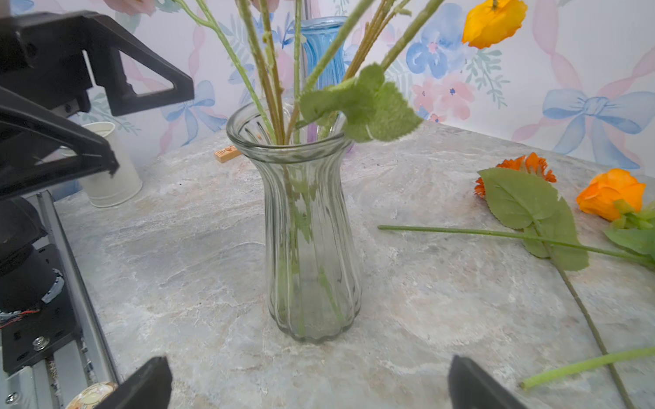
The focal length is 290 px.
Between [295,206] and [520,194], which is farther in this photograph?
[520,194]

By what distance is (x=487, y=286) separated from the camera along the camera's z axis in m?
0.354

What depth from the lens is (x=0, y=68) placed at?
0.160 meters

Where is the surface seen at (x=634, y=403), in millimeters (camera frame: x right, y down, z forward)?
(258, 156, 261)

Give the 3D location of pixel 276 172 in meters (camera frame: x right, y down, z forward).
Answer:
(-0.039, -0.022, 0.219)

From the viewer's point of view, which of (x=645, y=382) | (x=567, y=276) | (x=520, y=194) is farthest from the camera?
(x=520, y=194)

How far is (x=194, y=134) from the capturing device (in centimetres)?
77.8

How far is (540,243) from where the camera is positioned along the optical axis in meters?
0.391

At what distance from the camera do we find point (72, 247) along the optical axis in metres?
0.441

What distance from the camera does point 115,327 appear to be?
13.16 inches

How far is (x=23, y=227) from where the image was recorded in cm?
31.3

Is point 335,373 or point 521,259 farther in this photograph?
point 521,259

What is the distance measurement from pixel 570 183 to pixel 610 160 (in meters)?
0.120

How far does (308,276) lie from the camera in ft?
0.891

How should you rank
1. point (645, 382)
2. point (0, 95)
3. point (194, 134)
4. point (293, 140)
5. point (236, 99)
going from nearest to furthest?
point (0, 95) < point (293, 140) < point (645, 382) < point (194, 134) < point (236, 99)

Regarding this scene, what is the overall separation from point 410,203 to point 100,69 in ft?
1.358

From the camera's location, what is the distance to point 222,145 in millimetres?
689

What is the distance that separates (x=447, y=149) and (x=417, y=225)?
236mm

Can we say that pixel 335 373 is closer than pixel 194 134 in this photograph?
Yes

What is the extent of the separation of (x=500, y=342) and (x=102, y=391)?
0.395m

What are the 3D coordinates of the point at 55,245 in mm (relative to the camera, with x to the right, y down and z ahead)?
(-427, 59, 440)

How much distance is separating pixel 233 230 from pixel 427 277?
286 mm

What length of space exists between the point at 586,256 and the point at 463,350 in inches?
8.47
